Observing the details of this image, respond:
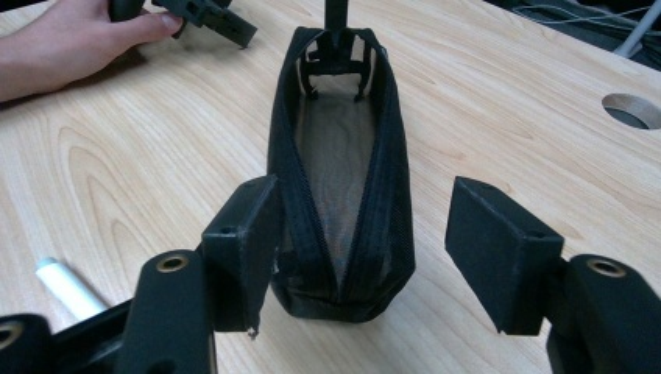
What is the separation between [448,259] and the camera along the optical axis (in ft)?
0.686

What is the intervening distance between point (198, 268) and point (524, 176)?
0.253m

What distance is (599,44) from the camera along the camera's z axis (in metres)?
1.536

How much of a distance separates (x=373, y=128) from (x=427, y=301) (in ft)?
0.469

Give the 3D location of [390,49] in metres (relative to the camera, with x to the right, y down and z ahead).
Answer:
(0.064, -0.145, 0.357)

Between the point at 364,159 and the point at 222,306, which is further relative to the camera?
the point at 364,159

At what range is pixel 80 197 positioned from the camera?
0.233 meters

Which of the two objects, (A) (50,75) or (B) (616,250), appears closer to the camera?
(B) (616,250)

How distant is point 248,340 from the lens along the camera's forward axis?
0.586 ft

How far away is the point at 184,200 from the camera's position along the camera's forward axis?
0.233 metres

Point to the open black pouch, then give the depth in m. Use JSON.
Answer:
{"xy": [339, 156], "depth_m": 0.259}

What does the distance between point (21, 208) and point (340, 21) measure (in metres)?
0.262

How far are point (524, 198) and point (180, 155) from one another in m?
0.255

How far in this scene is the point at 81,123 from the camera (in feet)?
0.914

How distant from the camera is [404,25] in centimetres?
38.8

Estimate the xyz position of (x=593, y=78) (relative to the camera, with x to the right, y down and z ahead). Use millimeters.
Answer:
(258, -106, 330)

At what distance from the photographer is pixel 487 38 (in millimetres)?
375

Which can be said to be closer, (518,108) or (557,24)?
(518,108)
